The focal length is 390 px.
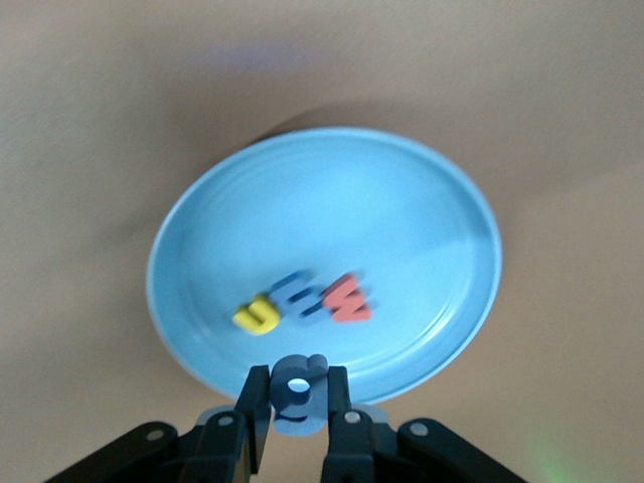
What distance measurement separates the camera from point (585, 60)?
18.7 cm

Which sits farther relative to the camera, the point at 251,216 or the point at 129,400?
the point at 129,400

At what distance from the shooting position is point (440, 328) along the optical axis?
25.6cm

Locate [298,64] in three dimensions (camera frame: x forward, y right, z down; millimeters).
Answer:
(178, -12, -82)

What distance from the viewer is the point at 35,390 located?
0.275 metres

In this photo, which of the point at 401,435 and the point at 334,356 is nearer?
the point at 401,435

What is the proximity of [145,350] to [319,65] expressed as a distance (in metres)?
0.213

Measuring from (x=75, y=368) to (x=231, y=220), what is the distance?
0.548 feet

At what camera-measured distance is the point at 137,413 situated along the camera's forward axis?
0.974 ft

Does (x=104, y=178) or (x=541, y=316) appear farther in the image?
(x=541, y=316)

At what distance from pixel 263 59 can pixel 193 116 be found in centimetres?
4.3

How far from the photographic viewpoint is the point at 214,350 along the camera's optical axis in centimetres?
24.8

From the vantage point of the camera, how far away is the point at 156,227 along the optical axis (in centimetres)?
21.6

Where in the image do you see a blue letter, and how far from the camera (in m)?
(300, 294), 0.238 m

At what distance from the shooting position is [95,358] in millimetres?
264

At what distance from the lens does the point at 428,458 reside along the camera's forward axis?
0.322ft

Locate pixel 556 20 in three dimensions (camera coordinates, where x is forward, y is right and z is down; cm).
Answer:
(17.7, 10.7, -10.2)

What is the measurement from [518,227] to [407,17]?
13.7 centimetres
